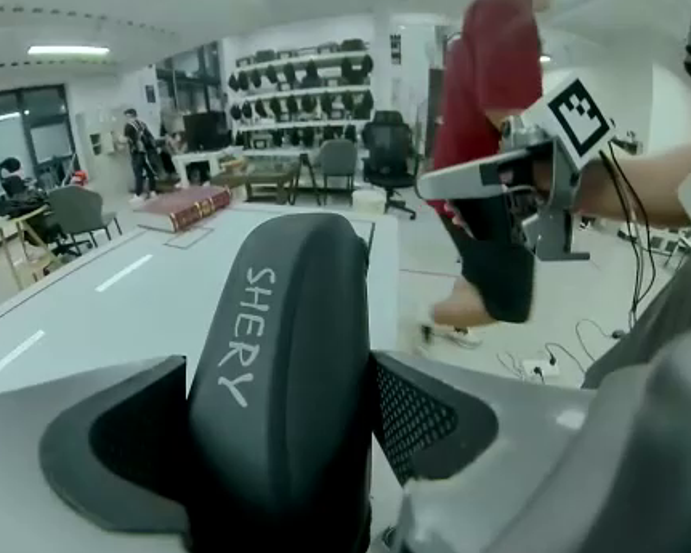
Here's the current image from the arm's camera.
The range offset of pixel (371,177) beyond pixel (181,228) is 2.0 m.
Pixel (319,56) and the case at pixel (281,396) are 3.4 m apart.
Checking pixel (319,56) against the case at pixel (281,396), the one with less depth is the case at pixel (281,396).
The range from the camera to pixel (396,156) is 2.6 m.
